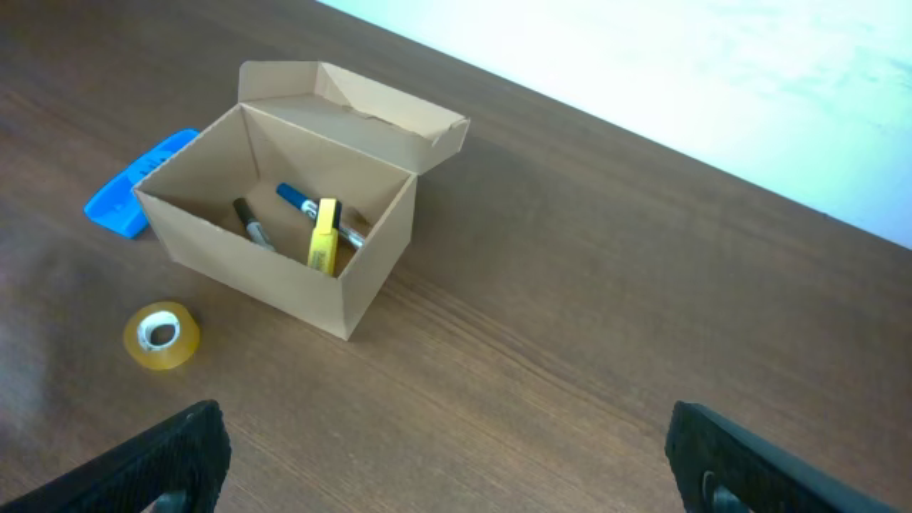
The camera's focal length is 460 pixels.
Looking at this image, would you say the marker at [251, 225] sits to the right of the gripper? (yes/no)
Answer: no
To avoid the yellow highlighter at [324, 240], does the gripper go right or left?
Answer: right
